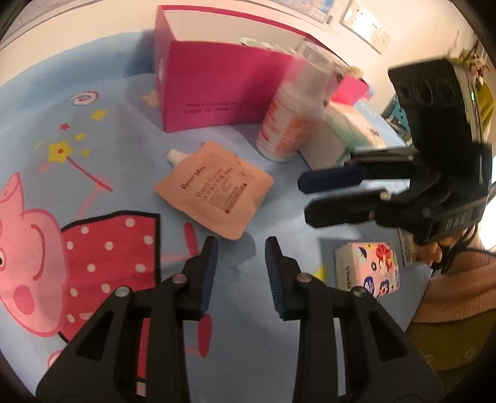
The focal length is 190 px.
Input: If the gripper fingers can only open to 32 mm, is the peach spout pouch narrow enough to fit between them? (Y/N)
Output: N
Input: To get the peach spout pouch to the pink box near column 223, row 90, which way does it have to go in the frame: down or up?
Output: up
